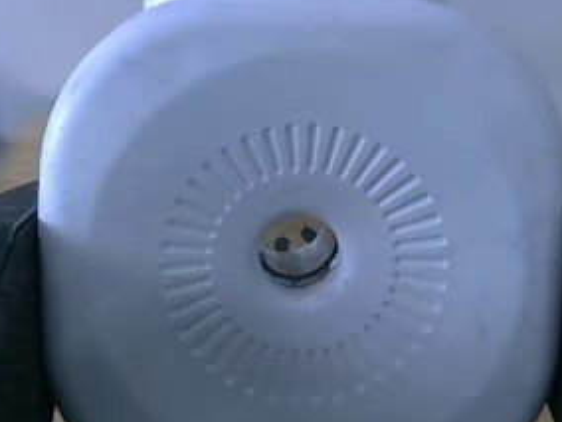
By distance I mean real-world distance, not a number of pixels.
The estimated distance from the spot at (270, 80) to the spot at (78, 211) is 23 mm.
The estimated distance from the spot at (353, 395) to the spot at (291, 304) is 11 mm.
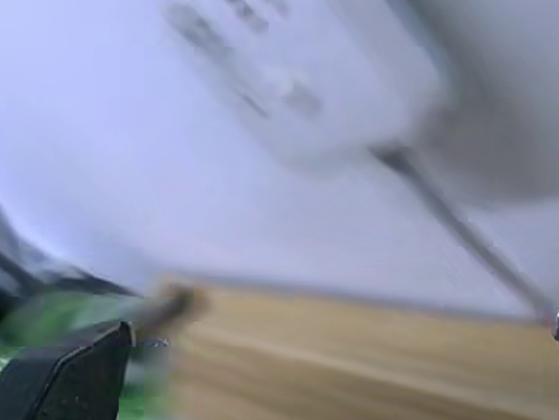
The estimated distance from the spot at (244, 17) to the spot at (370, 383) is 285 mm.
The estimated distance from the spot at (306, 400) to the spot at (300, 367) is 35 mm.
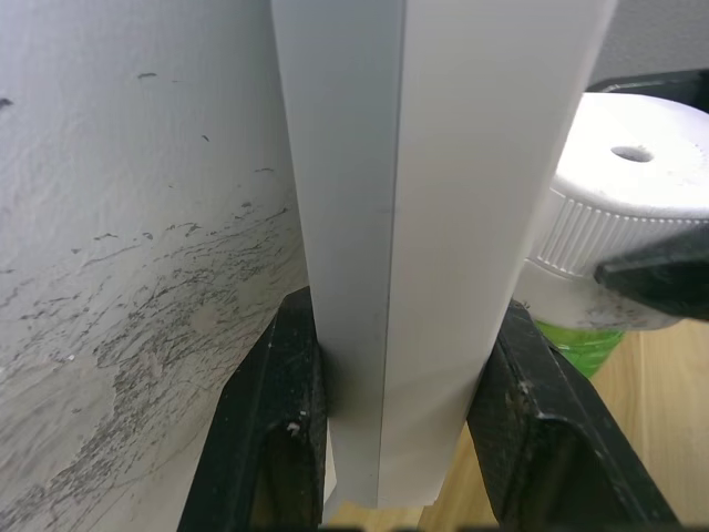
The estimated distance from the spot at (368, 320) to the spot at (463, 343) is 14 mm.
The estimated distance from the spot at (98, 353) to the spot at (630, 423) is 368 mm.
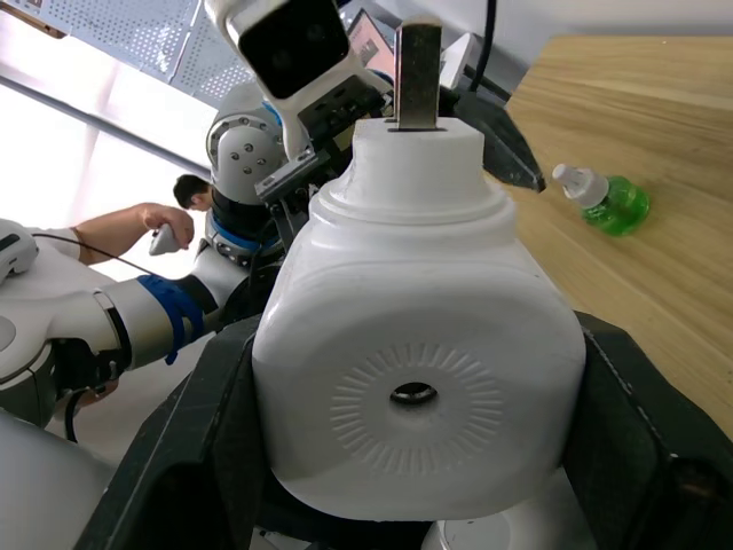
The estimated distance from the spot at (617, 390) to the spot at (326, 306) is 45 mm.
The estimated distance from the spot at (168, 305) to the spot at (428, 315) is 296 mm.
